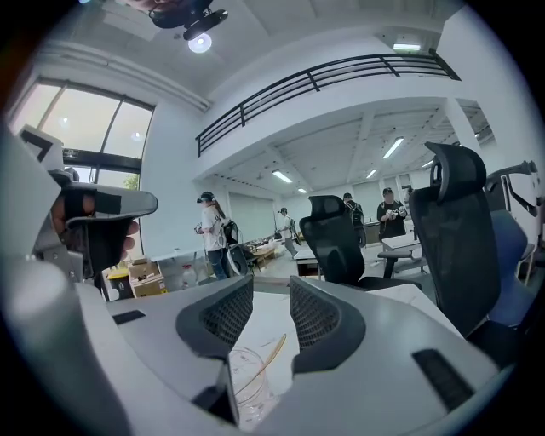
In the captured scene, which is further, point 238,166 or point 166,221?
point 238,166

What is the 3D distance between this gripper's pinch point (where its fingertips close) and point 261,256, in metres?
3.412

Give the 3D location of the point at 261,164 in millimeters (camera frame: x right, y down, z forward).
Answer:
(-341, -1308, 3197)

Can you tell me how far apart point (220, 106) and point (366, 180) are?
19.698 feet

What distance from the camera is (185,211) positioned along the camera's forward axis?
2.439 metres

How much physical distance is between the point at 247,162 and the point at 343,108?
89.95 inches

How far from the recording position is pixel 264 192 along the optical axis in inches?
217.70

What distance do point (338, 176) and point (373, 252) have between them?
3114 millimetres

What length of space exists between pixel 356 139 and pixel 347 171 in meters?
2.236

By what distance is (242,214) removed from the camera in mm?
4226

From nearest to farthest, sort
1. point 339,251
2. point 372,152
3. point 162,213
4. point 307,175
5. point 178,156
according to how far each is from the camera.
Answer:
point 339,251
point 162,213
point 178,156
point 372,152
point 307,175

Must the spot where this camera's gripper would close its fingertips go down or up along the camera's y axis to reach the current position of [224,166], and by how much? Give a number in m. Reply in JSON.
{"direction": "up", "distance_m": 1.067}

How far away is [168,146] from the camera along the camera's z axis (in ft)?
7.084

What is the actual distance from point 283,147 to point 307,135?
0.581 m

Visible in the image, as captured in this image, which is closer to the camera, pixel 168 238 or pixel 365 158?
pixel 168 238

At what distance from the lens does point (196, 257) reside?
2272 millimetres

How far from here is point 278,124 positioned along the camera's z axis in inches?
66.33

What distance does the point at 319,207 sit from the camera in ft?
2.787

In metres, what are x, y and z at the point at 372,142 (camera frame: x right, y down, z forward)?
(2.445, -1.800, 2.469)

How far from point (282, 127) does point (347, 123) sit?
1279 millimetres

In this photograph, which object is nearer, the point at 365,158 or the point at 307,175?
the point at 365,158

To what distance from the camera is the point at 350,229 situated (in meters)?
0.914

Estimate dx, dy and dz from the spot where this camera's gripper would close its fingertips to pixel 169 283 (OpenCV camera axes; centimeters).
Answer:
(-179.9, 113.5, 157.1)

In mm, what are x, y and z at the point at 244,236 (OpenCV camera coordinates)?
(-967, 705, 4137)

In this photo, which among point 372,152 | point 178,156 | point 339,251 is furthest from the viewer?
point 372,152

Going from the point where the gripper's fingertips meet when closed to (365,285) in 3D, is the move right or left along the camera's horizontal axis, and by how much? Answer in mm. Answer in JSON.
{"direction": "right", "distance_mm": 682}

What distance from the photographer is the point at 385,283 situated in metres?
0.669
